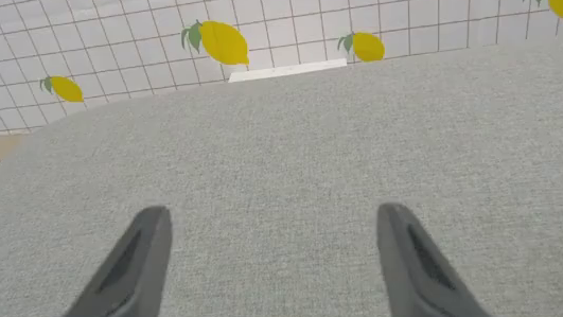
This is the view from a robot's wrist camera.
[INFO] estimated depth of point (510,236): 24.2 centimeters.
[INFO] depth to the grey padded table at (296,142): 34.5 centimeters.
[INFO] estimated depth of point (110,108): 47.1 centimeters.
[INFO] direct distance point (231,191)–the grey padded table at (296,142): 5.9 centimeters.
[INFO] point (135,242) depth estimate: 9.4 centimeters.
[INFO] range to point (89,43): 98.6 centimeters.
